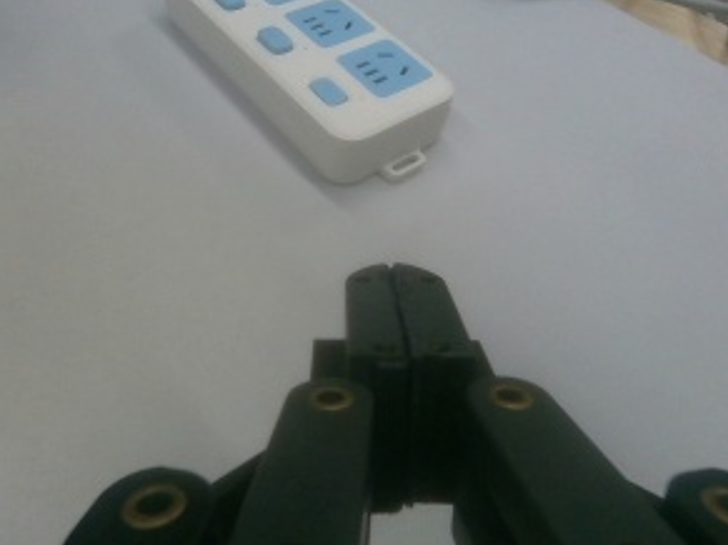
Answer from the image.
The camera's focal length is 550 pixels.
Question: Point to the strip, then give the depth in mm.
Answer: (306, 58), 252 mm

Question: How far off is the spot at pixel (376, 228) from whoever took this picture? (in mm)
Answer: ~238 mm

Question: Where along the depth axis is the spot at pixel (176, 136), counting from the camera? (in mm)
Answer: ~254 mm

